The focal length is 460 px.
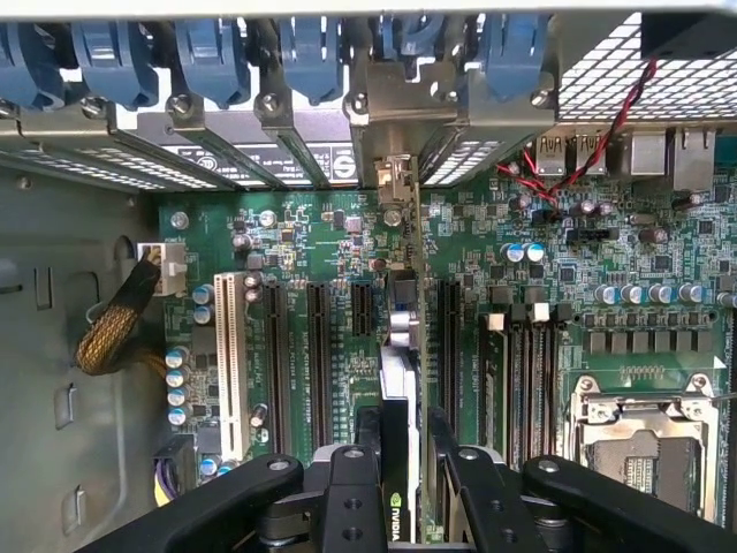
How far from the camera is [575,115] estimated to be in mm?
166

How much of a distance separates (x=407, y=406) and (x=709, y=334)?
16.7 cm

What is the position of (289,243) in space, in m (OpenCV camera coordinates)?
(-0.037, -0.018, 0.212)

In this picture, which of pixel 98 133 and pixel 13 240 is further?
pixel 13 240

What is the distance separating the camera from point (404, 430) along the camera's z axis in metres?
0.140

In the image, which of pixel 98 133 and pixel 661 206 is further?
pixel 661 206

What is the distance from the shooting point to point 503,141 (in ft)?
0.390

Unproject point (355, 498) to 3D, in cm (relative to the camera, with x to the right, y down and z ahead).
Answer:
(-0.3, 4.3, 9.1)

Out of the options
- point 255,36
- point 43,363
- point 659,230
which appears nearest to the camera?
point 255,36

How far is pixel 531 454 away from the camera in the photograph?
225 millimetres

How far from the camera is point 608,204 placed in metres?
0.203

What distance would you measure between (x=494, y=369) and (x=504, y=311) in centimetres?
2.8

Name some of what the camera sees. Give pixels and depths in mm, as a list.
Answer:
- gpu (397, 381): 147 mm

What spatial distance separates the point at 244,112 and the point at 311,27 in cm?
2.7

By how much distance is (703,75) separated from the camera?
0.128 meters

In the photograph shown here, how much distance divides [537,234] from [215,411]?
17.4cm

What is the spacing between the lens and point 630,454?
22.0cm

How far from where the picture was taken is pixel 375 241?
0.212 meters
